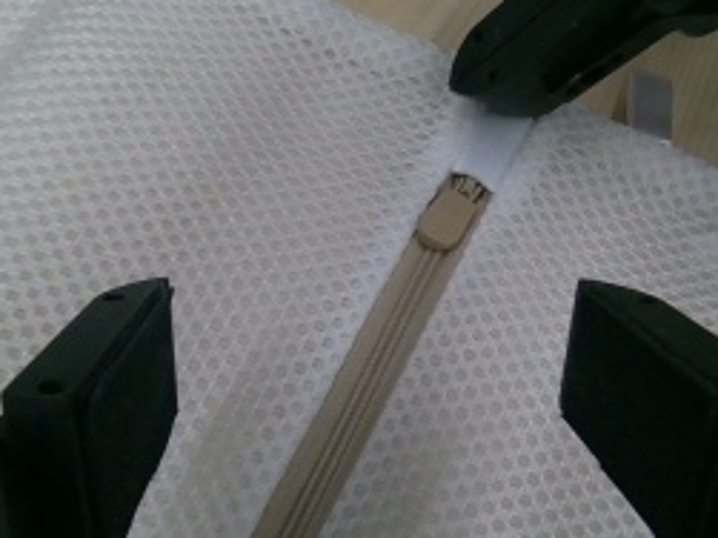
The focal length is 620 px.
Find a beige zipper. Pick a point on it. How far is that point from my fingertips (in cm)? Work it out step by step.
Where the fingertips would meet: pixel (387, 331), depth ≈ 11.2 cm
Beige zipper: pixel (350, 410), depth ≈ 14.0 cm
Ahead = object depth - fingertip depth = 14.0 - 11.2 = 2.8 cm
Right of the fingertips ≈ -0.6 cm
Down from the fingertips ≈ 1.8 cm
Straight-line distance = √(ahead² + right² + down²) = √(2.8² + (-0.6)² + 1.8²) = 3.4 cm
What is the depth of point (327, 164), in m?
0.158
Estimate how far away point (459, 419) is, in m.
0.142
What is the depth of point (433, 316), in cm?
14.9
